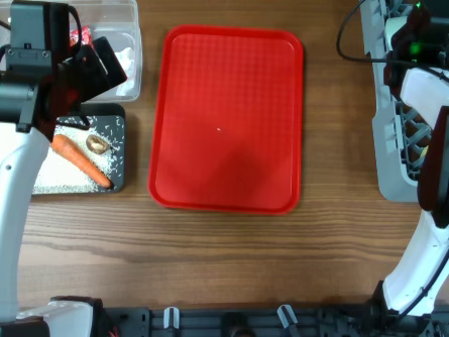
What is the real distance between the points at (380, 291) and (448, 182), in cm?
26.2
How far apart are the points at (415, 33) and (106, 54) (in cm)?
47.0
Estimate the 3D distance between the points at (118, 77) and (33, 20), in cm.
17.3
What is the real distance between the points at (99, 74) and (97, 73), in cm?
0.3
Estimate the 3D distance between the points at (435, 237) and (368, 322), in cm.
21.7
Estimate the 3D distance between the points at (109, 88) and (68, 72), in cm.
8.2
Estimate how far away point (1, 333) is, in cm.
37.4
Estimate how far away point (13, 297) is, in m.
0.421
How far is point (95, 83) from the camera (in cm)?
62.3
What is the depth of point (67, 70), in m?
0.559
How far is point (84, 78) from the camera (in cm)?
60.8
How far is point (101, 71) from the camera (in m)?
0.619
